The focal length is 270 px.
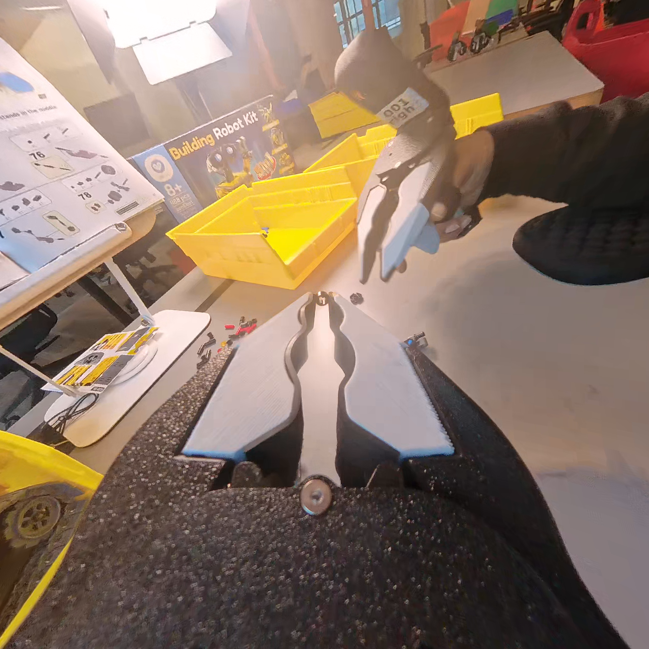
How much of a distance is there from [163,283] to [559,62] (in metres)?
2.537

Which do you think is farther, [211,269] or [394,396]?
[211,269]

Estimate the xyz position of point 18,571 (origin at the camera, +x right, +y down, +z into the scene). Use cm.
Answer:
(-24.3, 19.6, 21.6)

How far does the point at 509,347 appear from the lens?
0.235 m

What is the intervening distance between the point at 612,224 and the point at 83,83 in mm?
817

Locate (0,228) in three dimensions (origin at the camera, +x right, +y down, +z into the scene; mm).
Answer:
(-324, -96, 272)

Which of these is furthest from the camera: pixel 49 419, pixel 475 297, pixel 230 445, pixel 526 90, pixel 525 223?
pixel 526 90

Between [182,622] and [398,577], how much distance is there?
3.2 centimetres

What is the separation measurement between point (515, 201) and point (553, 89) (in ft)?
1.104

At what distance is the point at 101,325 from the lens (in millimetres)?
2327

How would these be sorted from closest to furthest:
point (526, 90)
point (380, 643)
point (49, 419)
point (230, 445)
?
point (380, 643) → point (230, 445) → point (49, 419) → point (526, 90)

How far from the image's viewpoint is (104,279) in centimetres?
224.1

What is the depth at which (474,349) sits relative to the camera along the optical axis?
245 millimetres

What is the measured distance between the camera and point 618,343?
0.208 meters

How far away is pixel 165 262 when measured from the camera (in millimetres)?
2474

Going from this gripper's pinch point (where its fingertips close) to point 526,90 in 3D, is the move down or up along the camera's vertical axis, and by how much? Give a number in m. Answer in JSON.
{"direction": "up", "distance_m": 0.470}

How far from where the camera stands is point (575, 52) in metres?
0.691

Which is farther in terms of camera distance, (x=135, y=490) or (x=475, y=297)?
(x=475, y=297)

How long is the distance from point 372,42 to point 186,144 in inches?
18.48

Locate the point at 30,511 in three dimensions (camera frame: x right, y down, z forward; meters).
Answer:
(-0.245, 0.156, 0.227)

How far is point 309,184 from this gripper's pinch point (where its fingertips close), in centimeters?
42.6

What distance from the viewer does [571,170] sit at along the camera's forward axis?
24.6cm

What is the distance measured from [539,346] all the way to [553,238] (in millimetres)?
137

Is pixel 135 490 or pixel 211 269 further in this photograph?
pixel 211 269

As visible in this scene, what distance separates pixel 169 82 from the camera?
0.528 metres

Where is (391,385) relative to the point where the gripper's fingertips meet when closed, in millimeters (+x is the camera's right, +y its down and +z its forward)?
(20, 33, -71)

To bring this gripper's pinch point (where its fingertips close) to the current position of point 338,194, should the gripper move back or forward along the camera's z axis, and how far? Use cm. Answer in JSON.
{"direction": "forward", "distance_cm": 32.4}
